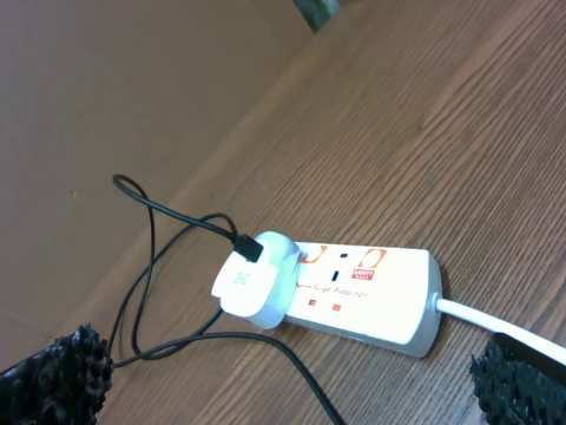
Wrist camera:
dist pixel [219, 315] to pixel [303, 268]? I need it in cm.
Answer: Estimated: 12.3 cm.
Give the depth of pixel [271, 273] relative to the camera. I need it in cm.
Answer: Looks like 28.1 cm.
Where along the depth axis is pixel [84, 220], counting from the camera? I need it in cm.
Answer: It's about 58.8 cm away.
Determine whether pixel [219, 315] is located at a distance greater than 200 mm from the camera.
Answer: Yes
